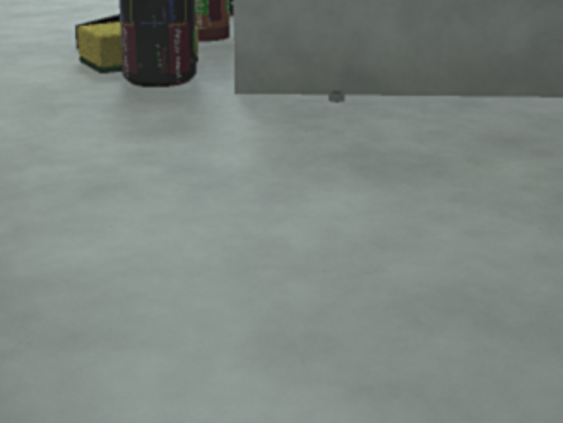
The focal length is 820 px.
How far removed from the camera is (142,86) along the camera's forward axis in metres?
0.72

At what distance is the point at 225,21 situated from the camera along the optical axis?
0.92 m

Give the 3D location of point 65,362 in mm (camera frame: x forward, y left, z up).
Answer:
(317, 82, -56)

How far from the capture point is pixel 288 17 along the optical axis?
668mm

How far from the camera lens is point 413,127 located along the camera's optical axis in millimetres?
604

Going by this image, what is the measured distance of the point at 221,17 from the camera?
0.92 meters

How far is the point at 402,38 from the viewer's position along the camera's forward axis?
67.1 cm

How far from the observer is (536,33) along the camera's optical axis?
2.180 ft

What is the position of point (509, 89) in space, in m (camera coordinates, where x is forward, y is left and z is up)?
(0.683, -0.187, 0.101)

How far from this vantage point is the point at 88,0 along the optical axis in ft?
4.07

